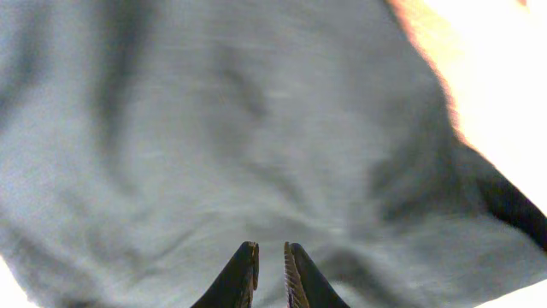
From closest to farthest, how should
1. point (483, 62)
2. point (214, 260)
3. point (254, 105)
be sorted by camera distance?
1. point (483, 62)
2. point (254, 105)
3. point (214, 260)

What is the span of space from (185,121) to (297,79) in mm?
73

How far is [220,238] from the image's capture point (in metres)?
0.20

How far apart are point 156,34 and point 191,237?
0.456 feet

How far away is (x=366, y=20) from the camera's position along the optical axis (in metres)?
0.11

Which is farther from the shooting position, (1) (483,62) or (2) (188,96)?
(2) (188,96)

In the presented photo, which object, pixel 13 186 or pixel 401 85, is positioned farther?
pixel 13 186

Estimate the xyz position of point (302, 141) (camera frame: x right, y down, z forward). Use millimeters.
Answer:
(16, -6, 144)

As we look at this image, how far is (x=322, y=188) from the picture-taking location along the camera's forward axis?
151 mm

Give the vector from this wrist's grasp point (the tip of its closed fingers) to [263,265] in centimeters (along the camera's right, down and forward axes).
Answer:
(-0.5, 4.2, 9.5)

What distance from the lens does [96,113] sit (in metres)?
0.19

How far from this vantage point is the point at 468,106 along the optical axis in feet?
0.35

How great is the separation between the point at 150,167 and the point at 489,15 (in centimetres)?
19.3

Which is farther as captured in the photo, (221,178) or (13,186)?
(13,186)

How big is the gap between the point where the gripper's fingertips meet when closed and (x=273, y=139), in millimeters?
69

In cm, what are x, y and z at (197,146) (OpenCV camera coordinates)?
(-4.5, -0.4, 16.9)

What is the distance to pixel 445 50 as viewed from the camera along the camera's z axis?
4.05 inches

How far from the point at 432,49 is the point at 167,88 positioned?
5.23 inches

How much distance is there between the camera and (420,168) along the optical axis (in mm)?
128

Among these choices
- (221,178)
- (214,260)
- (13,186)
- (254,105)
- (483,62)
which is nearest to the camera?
(483,62)

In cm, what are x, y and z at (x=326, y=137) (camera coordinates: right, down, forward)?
(2.8, -0.8, 13.8)

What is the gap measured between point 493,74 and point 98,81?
0.21m

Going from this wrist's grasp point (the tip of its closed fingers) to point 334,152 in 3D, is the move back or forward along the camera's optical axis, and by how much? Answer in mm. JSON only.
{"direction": "forward", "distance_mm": 45}

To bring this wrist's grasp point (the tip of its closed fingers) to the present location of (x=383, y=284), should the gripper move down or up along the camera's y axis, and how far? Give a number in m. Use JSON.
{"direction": "down", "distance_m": 0.041}

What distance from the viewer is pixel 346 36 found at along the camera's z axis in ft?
0.37

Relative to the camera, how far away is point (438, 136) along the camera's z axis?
118 millimetres

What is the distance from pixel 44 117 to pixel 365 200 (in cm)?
23.4
